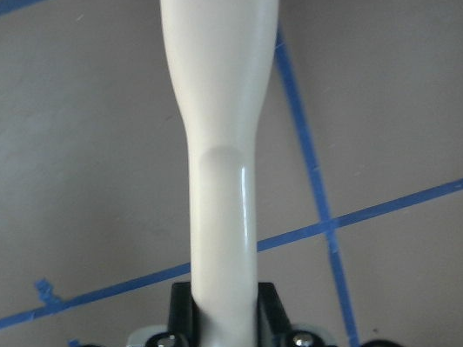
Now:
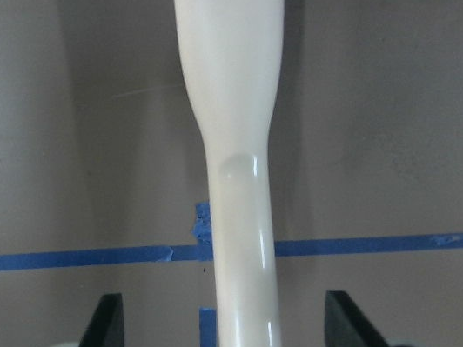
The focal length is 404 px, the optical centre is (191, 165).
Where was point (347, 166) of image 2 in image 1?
[113, 239]
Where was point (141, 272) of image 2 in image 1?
[18, 333]
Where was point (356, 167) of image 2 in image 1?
[119, 238]
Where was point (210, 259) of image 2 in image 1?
[56, 315]
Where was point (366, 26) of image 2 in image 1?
[83, 161]
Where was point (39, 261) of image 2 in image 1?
out of view
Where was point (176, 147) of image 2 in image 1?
[4, 257]
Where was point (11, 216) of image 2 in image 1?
out of view
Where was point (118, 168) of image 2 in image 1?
out of view
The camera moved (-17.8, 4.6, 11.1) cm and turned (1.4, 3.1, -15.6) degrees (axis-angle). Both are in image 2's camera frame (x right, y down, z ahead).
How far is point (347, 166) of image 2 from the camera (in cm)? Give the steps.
Match in image 1: (113, 239)
Lens distortion: small
Corrected for the turn = (113, 239) rotated by (-1.4, -3.1, 15.6) degrees = (71, 223)
Disparity in x = 71 - 347 = -276 px
Pixels from centre = 71 - 191 = -120 px
Depth = (focal length × move right - pixels from centre × move ahead) / disparity = (404 × (-17.8) - (-120) × 11.1) / (-276) = (-7191.2 - (-1332)) / (-276) = -5859.2 / (-276) = 21.2 cm
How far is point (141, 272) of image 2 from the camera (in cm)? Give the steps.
Match in image 1: (18, 333)
Lens distortion: small
Corrected for the turn = (18, 333) rotated by (-1.4, -3.1, 15.6) degrees = (-52, 292)
Disparity in x = -52 - 141 = -193 px
Pixels from centre = -52 - 191 = -243 px
Depth = (focal length × move right - pixels from centre × move ahead) / disparity = (404 × (-17.8) - (-243) × 11.1) / (-193) = (-7191.2 - (-2697.3)) / (-193) = -4493.9 / (-193) = 23.3 cm
